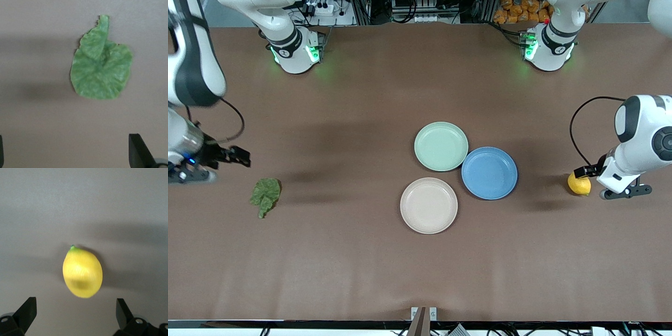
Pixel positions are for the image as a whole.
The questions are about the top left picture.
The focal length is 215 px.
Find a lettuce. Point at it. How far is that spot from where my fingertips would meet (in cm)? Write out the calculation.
Where the fingertips would meet: pixel (66, 137), depth ≈ 16.4 cm
Lettuce: pixel (101, 66), depth ≈ 39.3 cm
Forward = object depth - fingertip depth = 39.3 - 16.4 = 22.9 cm
Right of the fingertips ≈ 4.9 cm
Down from the fingertips ≈ -4.7 cm
Total distance = √(forward² + right² + down²) = √(22.9² + 4.9² + (-4.7)²) = 23.9 cm
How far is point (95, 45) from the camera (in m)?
0.38
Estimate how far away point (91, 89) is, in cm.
40.0
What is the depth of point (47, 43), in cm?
38.8
